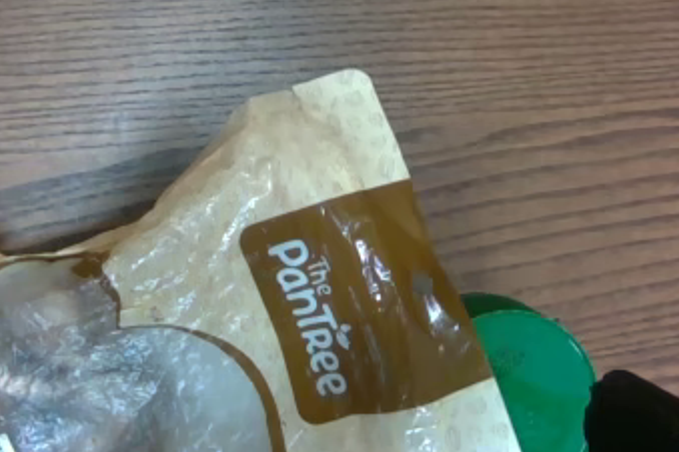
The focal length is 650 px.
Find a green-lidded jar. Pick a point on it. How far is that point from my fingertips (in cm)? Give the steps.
Where the fingertips would meet: pixel (277, 401), depth ~ 9.5 cm
Green-lidded jar: pixel (539, 363), depth ~ 21.0 cm
Ahead = object depth - fingertip depth = 21.0 - 9.5 = 11.5 cm
Right of the fingertips ~ 8.5 cm
Down from the fingertips ~ 3.0 cm
Distance = sqrt(ahead**2 + right**2 + down**2) = sqrt(11.5**2 + 8.5**2 + 3.0**2) = 14.6 cm
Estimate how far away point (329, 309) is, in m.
0.209
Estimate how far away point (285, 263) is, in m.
0.212
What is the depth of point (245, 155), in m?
0.211
